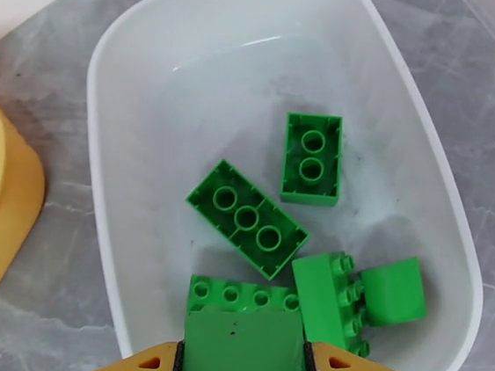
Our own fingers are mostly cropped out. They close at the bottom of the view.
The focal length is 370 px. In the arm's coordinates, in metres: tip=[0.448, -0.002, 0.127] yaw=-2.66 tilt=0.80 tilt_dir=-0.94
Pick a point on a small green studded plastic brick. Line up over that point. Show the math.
Small green studded plastic brick: at (242, 360)
Going straight down, the gripper lands at: (249, 360)
Offset right in the image: about 0.000 m
Offset up in the image: about 0.002 m
Image right, in the arm's axes = (cos(yaw), sin(yaw)) = (cos(-2.66), sin(-2.66)) = (-0.886, -0.463)
Image up, in the arm's axes = (-sin(yaw), cos(yaw)) = (0.463, -0.886)
Move = offset right * image right + offset up * image up = 0.000 * (-0.886, -0.463) + 0.002 * (0.463, -0.886) = (0.001, -0.002) m
Target = tip + move = (0.448, -0.002) + (0.001, -0.002) = (0.449, -0.004) m
Distance to move = sqrt(0.001^2 + (-0.002)^2) = 0.002 m
Lined up before moving (within 0.02 m)? 0.002 < 0.02, so yes
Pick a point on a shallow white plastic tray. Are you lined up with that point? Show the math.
Shallow white plastic tray: at (94, 135)
Going straight down, the gripper lands at: (249, 360)
Offset right in the image: about -0.085 m
Offset up in the image: about 0.093 m
Image right, in the arm's axes = (cos(yaw), sin(yaw)) = (cos(-2.66), sin(-2.66)) = (-0.886, -0.463)
Image up, in the arm's axes = (-sin(yaw), cos(yaw)) = (0.463, -0.886)
Move = offset right * image right + offset up * image up = -0.085 * (-0.886, -0.463) + 0.093 * (0.463, -0.886) = (0.118, -0.043) m
Target = tip + move = (0.448, -0.002) + (0.118, -0.043) = (0.566, -0.045) m
Distance to move = sqrt(0.118^2 + (-0.043)^2) = 0.126 m
Lined up (within 0.02 m)? 0.126 >= 0.02, so no
